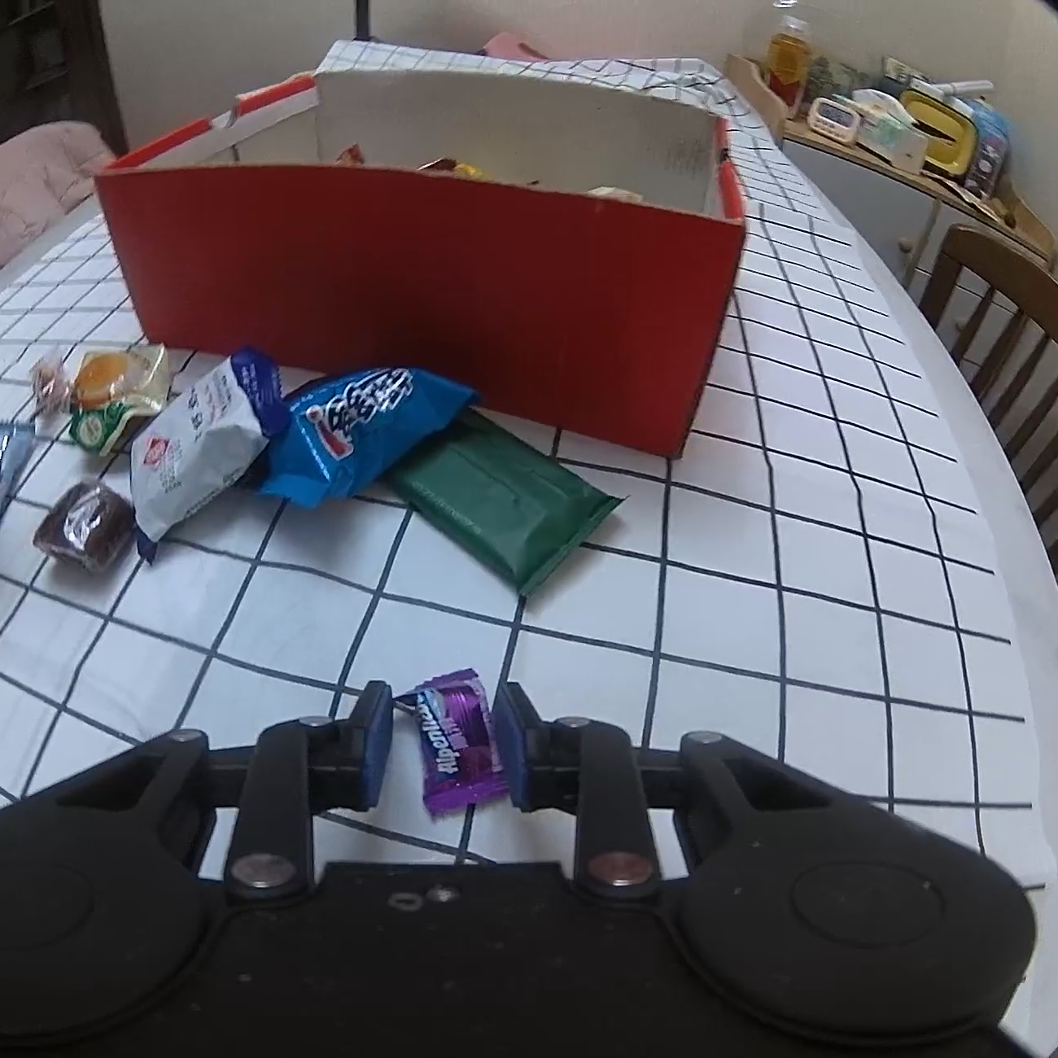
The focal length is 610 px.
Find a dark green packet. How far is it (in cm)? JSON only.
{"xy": [518, 512], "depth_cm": 21.1}
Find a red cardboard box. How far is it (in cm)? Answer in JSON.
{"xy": [577, 306], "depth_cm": 19.6}
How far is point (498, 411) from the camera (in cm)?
25.5
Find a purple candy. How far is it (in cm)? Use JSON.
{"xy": [459, 754], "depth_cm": 15.5}
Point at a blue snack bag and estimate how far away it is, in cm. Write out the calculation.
Position in the image: (356, 424)
Edge pixels: (260, 492), (422, 370)
Span in pixels = sqrt((422 - 260)^2 + (492 - 370)^2) = 203 px
Real span ≈ 7.3 cm
Depth = focal length * real span / span in pixels = 610 * 7.3 / 203 = 21.9 cm
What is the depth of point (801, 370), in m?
0.284
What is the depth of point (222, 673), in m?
0.188
